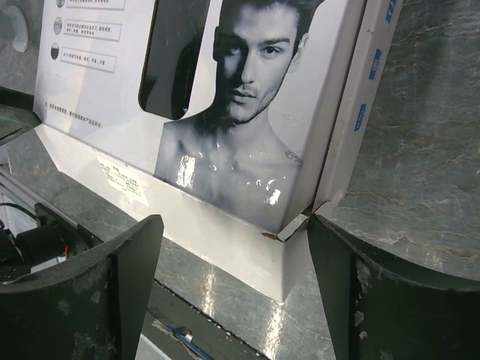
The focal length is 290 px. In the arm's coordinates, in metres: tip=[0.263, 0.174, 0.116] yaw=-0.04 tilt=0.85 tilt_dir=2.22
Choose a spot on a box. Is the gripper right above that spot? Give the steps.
Box: at (103, 142)
Going straight down, the gripper lands at: (234, 221)
Error right in the image ≈ -0.112 m
Error up in the image ≈ 0.035 m
Image right, in the arm's axes = (cos(yaw), sin(yaw)) = (cos(-0.04), sin(-0.04)) = (0.999, -0.040)
Image up, in the arm's axes = (-sin(yaw), cos(yaw)) = (0.040, 0.999)
Move = error right × image right + error up × image up = -0.112 × (0.999, -0.040) + 0.035 × (0.040, 0.999) = (-0.110, 0.039) m
Target = tip + move = (0.263, 0.174) + (-0.110, 0.039) = (0.153, 0.213) m
Length of the move = √((-0.110)² + 0.039²) = 0.117 m
Lined up (within 0.02 m)? 0.117 ≥ 0.02, so no
